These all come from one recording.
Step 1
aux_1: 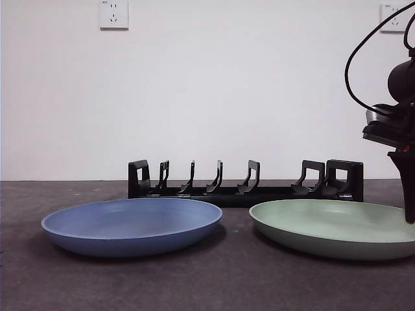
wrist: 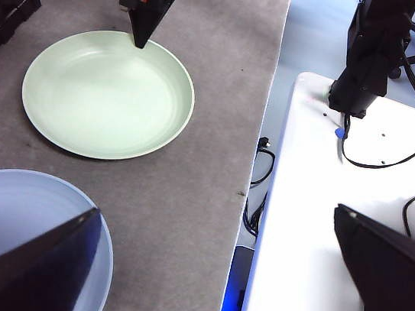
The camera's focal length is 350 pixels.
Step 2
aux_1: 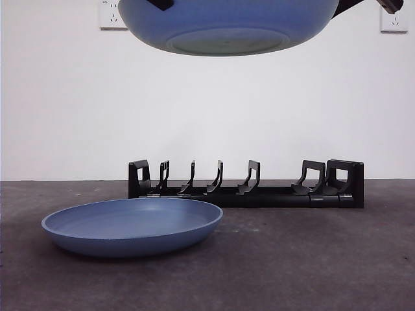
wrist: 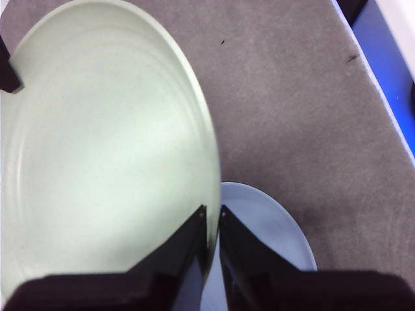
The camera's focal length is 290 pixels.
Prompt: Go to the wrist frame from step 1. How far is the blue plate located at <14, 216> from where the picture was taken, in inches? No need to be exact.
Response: Approximately 14 in

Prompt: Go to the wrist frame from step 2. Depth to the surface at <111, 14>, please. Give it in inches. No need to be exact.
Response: Approximately 6 in

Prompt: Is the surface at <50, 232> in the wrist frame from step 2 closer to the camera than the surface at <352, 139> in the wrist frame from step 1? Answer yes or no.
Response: Yes

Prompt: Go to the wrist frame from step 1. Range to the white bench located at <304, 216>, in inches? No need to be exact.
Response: Approximately 17 in

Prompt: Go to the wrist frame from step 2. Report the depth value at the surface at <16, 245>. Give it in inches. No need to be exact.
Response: Approximately 7 in

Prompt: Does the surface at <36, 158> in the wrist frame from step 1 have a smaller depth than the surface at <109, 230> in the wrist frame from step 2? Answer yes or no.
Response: No

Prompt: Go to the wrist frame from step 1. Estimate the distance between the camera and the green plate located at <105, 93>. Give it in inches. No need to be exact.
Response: Approximately 18 in

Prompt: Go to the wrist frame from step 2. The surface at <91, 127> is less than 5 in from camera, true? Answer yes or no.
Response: No

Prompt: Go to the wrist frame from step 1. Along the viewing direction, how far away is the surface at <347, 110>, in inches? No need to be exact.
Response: Approximately 20 in

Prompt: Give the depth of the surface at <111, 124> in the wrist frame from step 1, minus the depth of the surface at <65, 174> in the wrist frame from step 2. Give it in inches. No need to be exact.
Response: 10 in

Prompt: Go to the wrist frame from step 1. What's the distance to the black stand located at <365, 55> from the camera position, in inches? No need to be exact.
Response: Approximately 17 in

